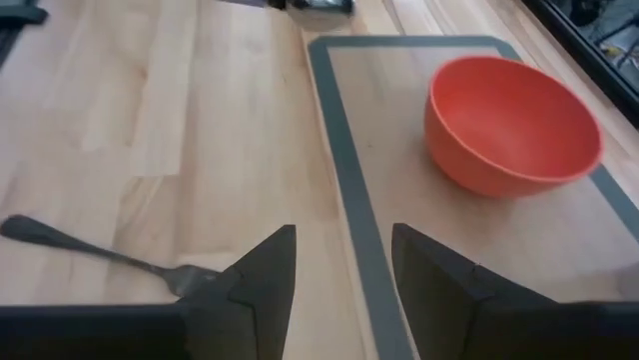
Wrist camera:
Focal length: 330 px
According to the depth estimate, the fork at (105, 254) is 0.250 m from the camera.
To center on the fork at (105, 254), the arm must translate left.
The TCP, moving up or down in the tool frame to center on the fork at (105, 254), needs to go 0.084 m down.
